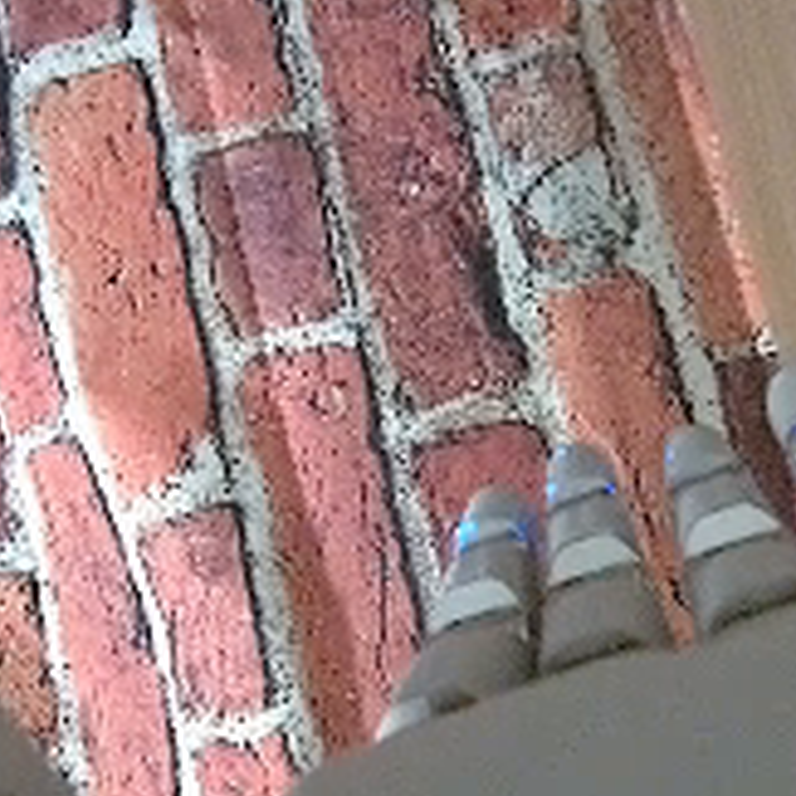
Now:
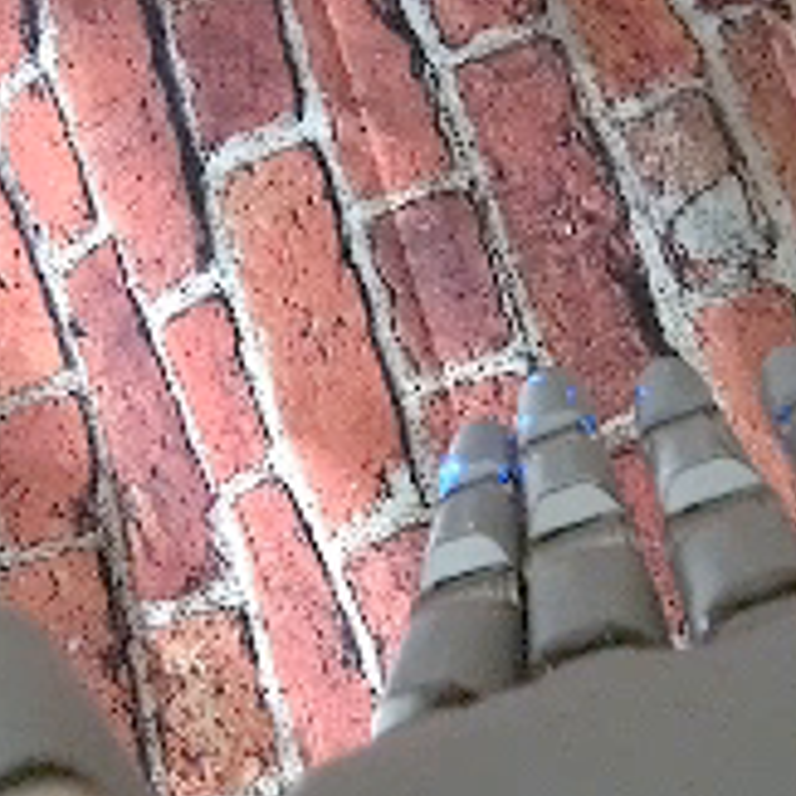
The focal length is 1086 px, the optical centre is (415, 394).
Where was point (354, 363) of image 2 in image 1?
[165, 317]
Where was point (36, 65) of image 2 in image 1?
out of view
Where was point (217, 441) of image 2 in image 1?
[12, 389]
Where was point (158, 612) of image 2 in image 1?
out of view
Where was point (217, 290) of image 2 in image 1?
[17, 219]
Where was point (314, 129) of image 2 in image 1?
[141, 47]
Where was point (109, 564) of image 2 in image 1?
out of view
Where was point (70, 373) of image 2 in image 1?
out of view
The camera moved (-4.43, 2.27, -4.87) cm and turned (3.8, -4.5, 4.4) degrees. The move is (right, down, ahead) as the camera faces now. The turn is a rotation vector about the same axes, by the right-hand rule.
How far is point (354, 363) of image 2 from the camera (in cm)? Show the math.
Same point in image 1: (165, 317)
Lens distortion: small
With the camera's turn undone = (165, 317) rotated by (-3.8, 4.5, -4.4) degrees = (251, 406)
Parallax in x = 251 − 354 = -103 px
Pixels from centre = 251 − 415 = -164 px
Depth = (focal length × move right − pixels from centre × move ahead) ÷ parallax = (1086 × (-4.43) − (-164) × (-4.87)) ÷ (-103) = (-4810.98 − 798.68) ÷ (-103) = -5609.66 ÷ (-103) = 54.5 cm
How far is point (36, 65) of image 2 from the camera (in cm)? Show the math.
Same point in image 1: out of view, so can't triangulate
Depth ≈ 62.9 cm
